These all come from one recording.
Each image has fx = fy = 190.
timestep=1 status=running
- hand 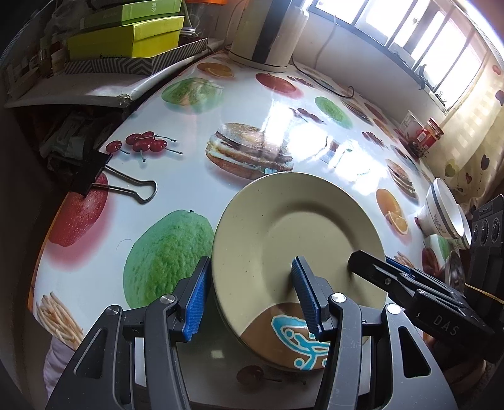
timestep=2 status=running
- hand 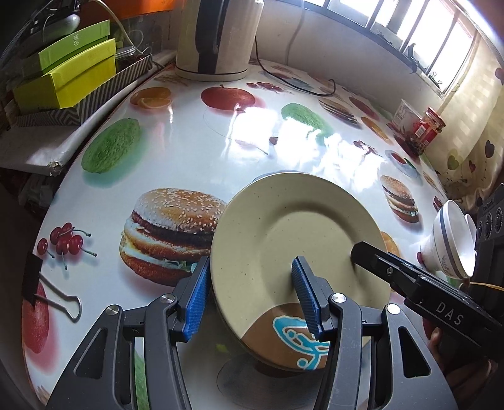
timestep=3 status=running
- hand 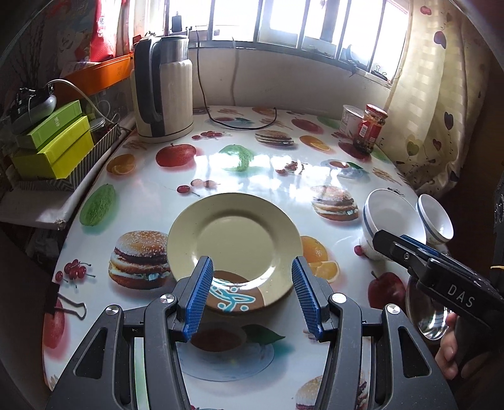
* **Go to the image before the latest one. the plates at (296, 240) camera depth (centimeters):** 13.4
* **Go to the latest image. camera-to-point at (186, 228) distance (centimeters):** 21.1
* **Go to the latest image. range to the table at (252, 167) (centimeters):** 34.4
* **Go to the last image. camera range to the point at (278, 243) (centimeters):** 21.9
